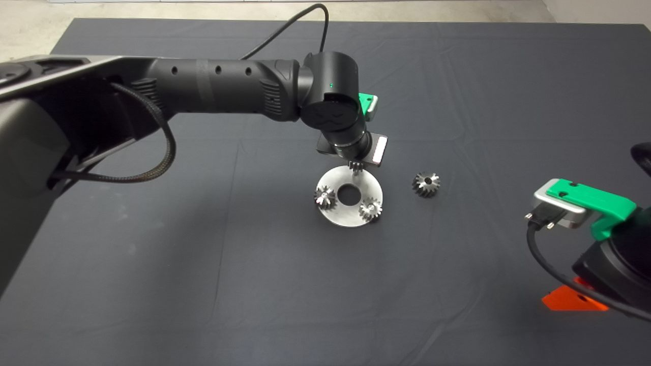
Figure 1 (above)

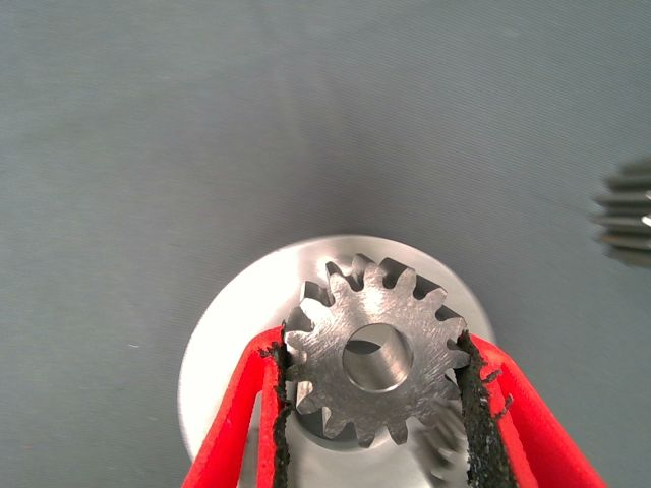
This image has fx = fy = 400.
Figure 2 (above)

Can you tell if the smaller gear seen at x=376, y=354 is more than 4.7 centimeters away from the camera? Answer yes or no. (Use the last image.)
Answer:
Yes
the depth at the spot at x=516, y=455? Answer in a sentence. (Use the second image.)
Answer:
The depth is 6.6 centimeters.
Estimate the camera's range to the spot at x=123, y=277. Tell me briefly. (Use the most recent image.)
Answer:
15.8 centimeters or so.
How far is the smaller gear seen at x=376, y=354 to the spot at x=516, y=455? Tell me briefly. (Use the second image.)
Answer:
3.7 centimeters
